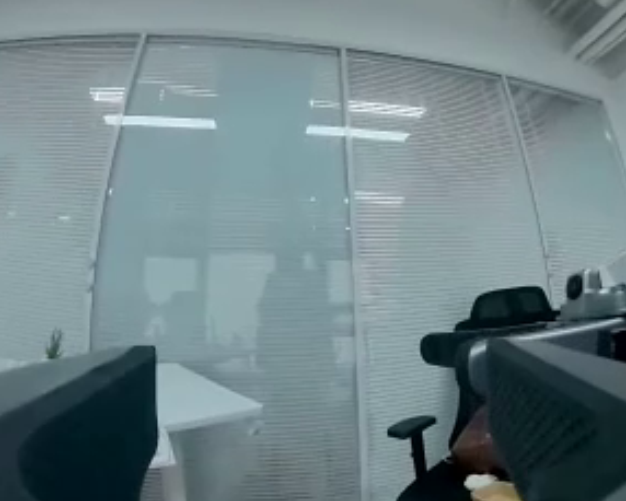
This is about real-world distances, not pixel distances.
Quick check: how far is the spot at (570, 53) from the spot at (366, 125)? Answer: Between the spot at (570, 53) and the spot at (366, 125), the distance is 2.13 m.
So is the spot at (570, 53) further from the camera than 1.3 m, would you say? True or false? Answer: True
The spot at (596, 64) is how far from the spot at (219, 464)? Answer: A straight line from the spot at (219, 464) to the spot at (596, 64) would be 3.84 m long.
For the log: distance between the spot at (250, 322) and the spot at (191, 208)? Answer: The distance separating the spot at (250, 322) and the spot at (191, 208) is roughly 0.54 m.
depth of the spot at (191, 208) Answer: The camera is separated from the spot at (191, 208) by 1.38 m.
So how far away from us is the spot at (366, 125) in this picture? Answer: From where the picture was taken, the spot at (366, 125) is about 1.56 m away.
